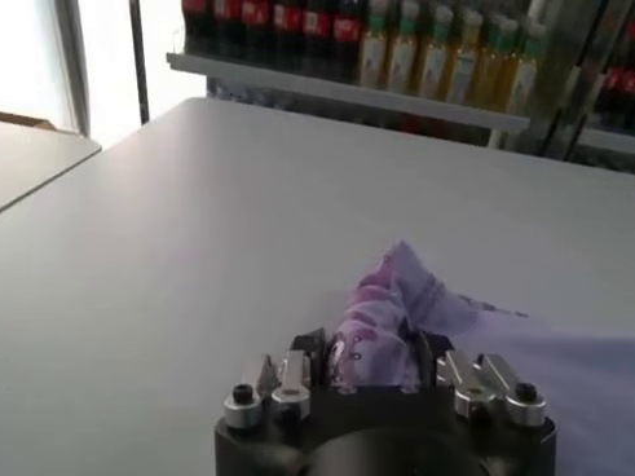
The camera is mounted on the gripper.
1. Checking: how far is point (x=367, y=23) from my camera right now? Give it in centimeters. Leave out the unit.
98.0
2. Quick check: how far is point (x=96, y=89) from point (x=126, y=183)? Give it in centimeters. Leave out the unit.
170.8
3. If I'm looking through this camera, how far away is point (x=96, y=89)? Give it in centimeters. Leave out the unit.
179.8
